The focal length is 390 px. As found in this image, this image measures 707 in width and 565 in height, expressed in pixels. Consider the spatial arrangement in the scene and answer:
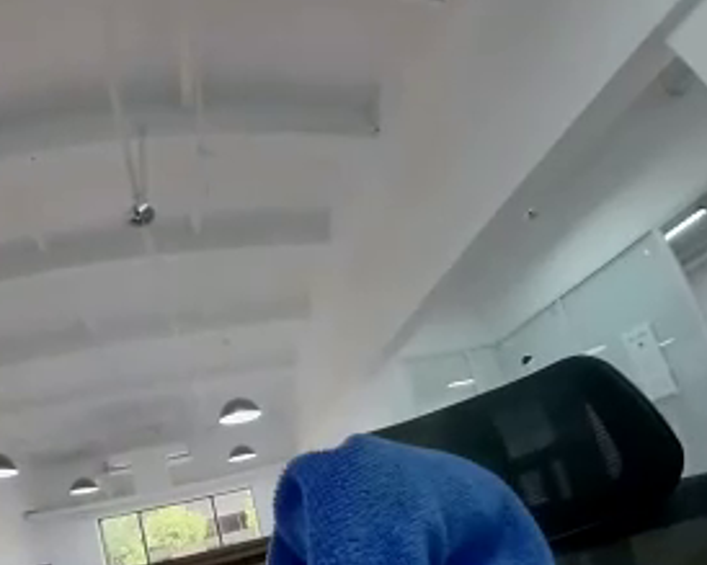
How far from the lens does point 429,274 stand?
2580mm

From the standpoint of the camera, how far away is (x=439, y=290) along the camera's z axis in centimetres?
262.1

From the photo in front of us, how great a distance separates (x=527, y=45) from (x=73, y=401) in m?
6.05

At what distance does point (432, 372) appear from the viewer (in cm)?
442.3

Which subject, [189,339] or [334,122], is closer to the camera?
[334,122]

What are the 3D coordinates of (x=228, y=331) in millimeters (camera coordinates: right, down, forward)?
(-1571, 572, 4783)

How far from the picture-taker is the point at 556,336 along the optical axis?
3901 mm

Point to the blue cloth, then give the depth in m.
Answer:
(385, 532), 0.070 m

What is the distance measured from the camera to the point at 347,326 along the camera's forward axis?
4116 mm

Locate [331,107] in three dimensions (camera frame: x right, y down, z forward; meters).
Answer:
(-0.174, -1.361, 3.041)

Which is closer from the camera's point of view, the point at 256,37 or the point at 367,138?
the point at 256,37

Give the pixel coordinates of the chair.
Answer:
(641, 465)

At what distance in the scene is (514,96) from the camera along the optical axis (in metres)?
1.77

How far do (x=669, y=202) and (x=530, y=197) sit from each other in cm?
183.8

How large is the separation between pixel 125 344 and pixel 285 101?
325.4 cm

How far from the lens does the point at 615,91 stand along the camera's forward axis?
134.2 cm

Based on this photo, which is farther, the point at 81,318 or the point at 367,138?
the point at 81,318

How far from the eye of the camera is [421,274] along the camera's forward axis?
2.67m

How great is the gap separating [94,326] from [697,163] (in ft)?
19.29
